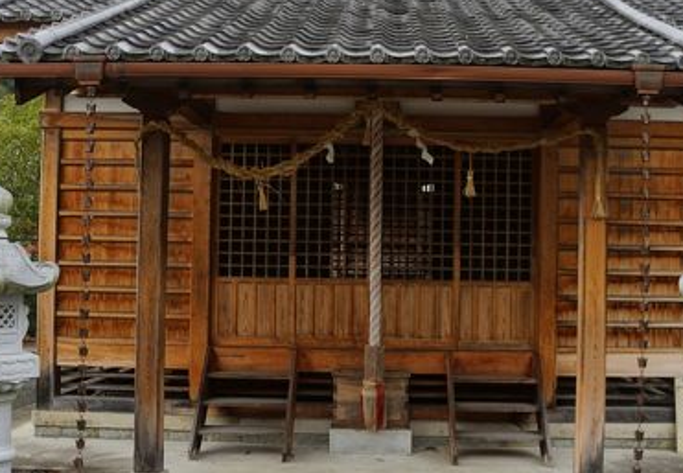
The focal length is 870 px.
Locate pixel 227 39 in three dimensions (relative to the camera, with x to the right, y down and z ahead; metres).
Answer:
(-0.84, -1.45, 6.46)

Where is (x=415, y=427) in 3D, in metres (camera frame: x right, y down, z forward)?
(0.74, 1.93, 8.74)

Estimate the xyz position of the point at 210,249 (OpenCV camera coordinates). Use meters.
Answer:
(-1.31, 0.13, 8.80)

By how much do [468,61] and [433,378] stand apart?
3874 mm

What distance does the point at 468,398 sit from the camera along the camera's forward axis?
8660 mm

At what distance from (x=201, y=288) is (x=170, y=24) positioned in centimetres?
282

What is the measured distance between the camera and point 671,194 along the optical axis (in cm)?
866

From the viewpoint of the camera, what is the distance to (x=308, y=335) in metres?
8.81

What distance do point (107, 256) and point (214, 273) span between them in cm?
110

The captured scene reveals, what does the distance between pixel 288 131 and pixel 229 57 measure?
2.68 meters

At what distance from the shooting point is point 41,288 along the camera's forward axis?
17.5 ft

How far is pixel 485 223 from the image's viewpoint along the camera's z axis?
28.9ft

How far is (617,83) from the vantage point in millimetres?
5874

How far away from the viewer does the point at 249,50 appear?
19.7ft

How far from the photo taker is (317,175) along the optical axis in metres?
8.89

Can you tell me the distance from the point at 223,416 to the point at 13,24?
425cm

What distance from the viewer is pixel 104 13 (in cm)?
692

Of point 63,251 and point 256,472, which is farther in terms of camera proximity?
point 63,251

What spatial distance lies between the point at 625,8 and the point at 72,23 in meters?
4.60
